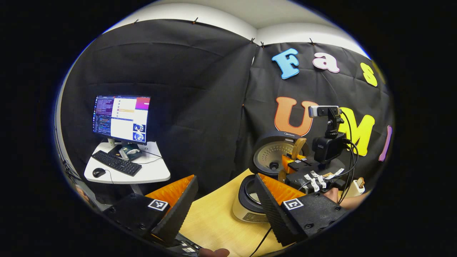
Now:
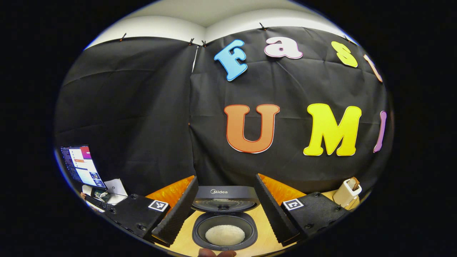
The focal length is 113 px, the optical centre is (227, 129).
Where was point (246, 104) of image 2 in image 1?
[294, 98]
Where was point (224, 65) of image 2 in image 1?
[280, 66]
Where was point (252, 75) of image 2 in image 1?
[301, 77]
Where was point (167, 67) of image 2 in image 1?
[233, 56]
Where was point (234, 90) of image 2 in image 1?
[286, 86]
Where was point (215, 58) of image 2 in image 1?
[273, 58]
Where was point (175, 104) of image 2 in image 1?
[235, 87]
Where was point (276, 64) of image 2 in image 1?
[320, 74]
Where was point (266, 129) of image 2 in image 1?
[306, 120]
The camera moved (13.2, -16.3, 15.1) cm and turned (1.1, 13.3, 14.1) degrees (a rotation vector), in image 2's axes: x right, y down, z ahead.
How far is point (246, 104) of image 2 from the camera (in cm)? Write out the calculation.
Match in image 1: (294, 98)
Lens distortion: too large to triangulate
Depth ≈ 61.8 cm
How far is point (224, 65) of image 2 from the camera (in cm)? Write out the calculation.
Match in image 1: (280, 66)
Lens distortion: too large to triangulate
Depth ≈ 67.6 cm
